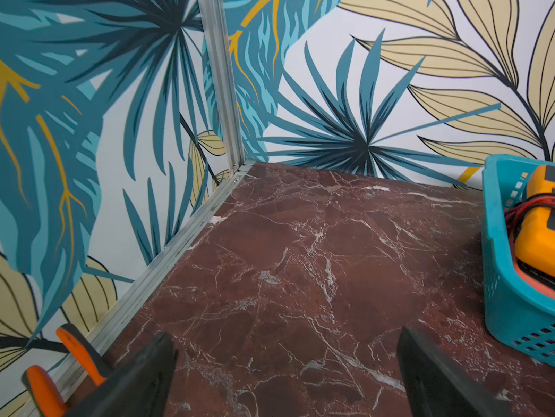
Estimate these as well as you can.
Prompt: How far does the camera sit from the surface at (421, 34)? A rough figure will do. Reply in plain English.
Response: Its depth is about 37 cm.

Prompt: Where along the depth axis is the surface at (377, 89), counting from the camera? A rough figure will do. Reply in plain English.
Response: 43 cm or so.

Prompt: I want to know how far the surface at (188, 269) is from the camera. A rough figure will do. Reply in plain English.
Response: Close to 34 cm.

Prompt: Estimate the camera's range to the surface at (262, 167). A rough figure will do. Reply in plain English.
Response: Depth: 55 cm.

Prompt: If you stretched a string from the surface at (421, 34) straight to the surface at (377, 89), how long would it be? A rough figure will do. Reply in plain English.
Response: It comes to 10 cm.

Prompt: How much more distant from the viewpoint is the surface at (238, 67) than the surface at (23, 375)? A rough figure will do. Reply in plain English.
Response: Around 26 cm, I think.

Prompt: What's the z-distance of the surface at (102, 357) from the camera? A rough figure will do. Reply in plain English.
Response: Depth: 26 cm.

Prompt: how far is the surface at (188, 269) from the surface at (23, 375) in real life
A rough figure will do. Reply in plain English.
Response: It's about 17 cm.

